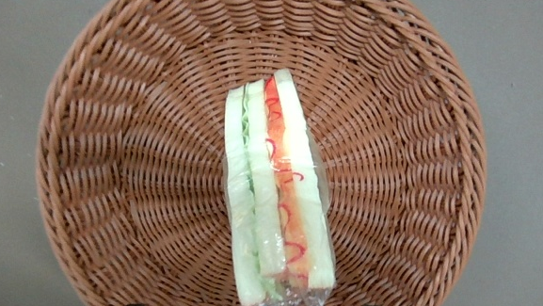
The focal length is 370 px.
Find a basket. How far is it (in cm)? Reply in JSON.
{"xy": [121, 152], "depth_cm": 27.6}
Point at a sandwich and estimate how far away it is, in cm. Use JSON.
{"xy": [274, 199], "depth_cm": 19.0}
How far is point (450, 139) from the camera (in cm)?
23.5
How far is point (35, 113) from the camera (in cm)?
28.3
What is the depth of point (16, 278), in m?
0.310
